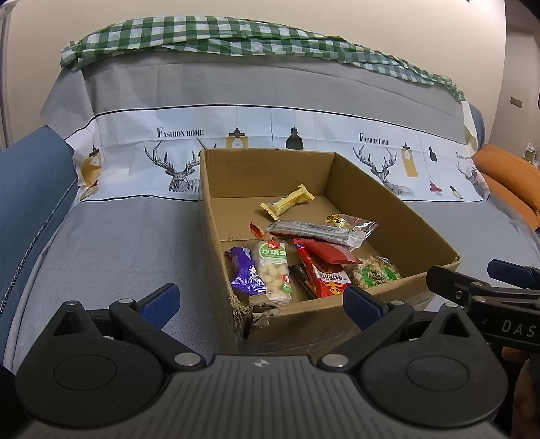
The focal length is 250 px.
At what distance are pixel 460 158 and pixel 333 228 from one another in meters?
1.031

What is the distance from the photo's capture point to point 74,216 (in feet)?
1.351

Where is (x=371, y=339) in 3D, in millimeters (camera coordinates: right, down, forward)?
(34, 35, 68)

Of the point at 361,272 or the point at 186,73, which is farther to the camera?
the point at 186,73

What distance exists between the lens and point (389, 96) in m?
0.735

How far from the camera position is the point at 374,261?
33.6 centimetres

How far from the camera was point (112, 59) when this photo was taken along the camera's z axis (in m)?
0.457

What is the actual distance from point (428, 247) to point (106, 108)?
2.443 ft

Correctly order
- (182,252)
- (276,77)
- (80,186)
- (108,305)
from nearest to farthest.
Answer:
(108,305)
(182,252)
(80,186)
(276,77)

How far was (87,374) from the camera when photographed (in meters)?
0.044

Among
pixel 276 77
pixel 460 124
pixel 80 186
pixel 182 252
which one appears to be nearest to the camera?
pixel 182 252

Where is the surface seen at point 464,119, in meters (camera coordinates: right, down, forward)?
(1.031, -0.549, 0.882)

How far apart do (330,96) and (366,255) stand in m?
0.538

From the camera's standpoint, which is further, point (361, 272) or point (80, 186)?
point (80, 186)

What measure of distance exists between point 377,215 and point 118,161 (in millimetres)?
620

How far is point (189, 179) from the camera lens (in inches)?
22.94

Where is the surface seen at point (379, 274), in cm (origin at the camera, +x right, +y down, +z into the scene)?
(15.8, 6.5, 31.1)

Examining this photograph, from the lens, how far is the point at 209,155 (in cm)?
42.9

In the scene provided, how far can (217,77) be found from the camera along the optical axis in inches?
22.72

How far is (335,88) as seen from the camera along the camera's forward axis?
0.677 m

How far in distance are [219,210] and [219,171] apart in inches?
2.87

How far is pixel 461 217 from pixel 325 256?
0.656 m

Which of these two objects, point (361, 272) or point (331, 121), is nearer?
point (361, 272)
